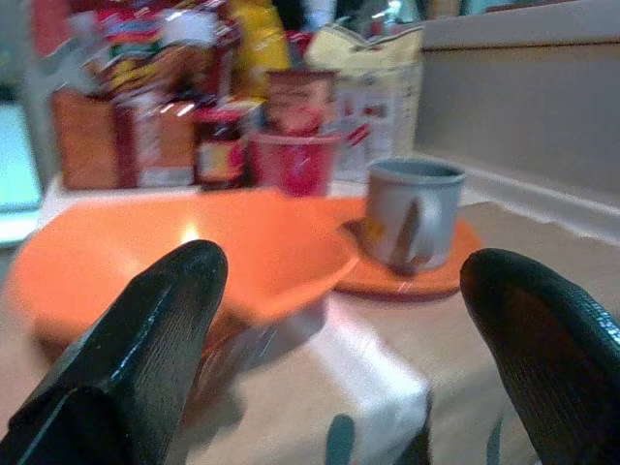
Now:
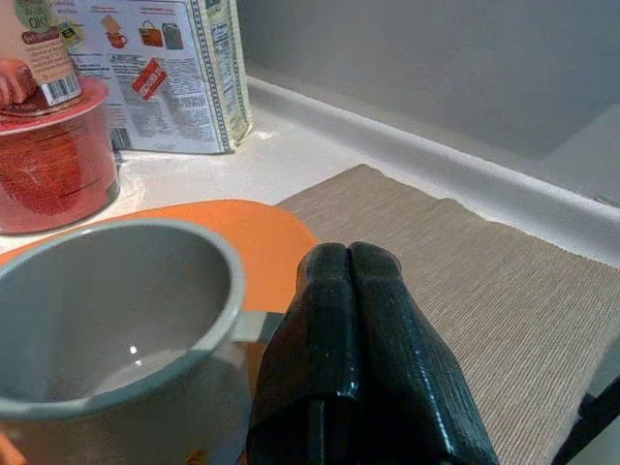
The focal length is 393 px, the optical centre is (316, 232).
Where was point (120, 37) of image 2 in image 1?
[352, 109]
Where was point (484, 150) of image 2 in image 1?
[578, 195]
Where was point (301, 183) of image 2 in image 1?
hidden
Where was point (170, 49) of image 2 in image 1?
[379, 117]
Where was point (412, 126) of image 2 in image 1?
[526, 180]
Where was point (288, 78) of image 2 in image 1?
[436, 151]
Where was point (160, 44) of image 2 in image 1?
[375, 114]
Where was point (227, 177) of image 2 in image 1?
hidden
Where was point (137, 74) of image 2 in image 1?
[353, 130]
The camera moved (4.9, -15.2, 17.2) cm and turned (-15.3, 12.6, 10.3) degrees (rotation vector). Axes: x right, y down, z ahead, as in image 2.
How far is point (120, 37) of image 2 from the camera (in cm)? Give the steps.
Same point in image 1: (352, 109)
Lens distortion: small
With the camera's turn undone = (352, 109) rotated by (15.3, -12.6, -10.3) degrees = (228, -19)
Disparity in x = 228 - 120 = 108 px
Pixels from centre = 228 - 316 = -88 px
Depth = (focal length * move right - pixels from centre * move ahead) / disparity = (393 * 4.9 - (-88) * 17.2) / 108 = (1925.7 - (-1513.6)) / 108 = 3439.3 / 108 = 31.8 cm
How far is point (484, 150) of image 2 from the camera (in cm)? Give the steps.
Same point in image 1: (578, 195)
Lens distortion: small
With the camera's turn undone = (578, 195) rotated by (15.3, -12.6, -10.3) degrees = (462, 56)
Disparity in y = 56 - 150 = -94 px
Pixels from centre = 56 - 232 = -176 px
Depth = (focal length * move down - pixels from centre * move ahead) / disparity = (393 * (-15.2) - (-176) * 17.2) / (-94) = (-5973.6 - (-3027.2)) / (-94) = -2946.4 / (-94) = 31.3 cm
